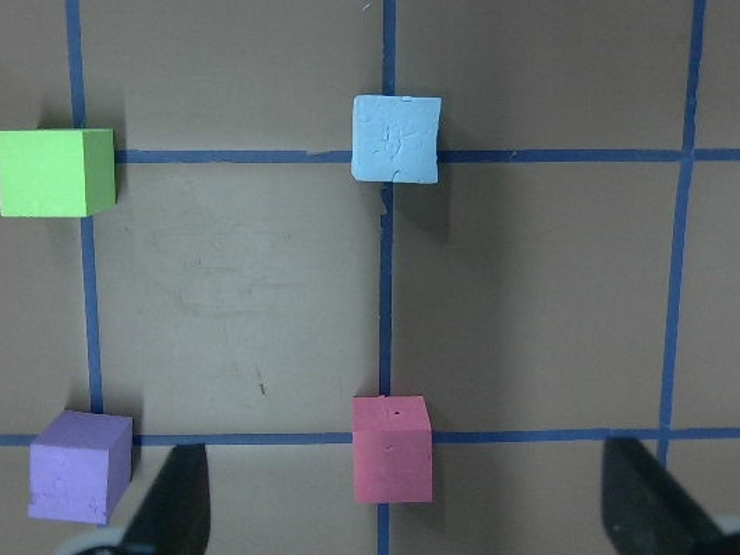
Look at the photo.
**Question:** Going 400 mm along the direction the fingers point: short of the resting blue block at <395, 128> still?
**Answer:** No

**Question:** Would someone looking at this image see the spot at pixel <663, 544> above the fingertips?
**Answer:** No

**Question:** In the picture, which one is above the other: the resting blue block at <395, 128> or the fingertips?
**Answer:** The resting blue block at <395, 128>

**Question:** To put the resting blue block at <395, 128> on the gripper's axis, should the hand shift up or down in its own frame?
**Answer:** Up

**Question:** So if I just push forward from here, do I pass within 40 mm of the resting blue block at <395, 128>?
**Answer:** No

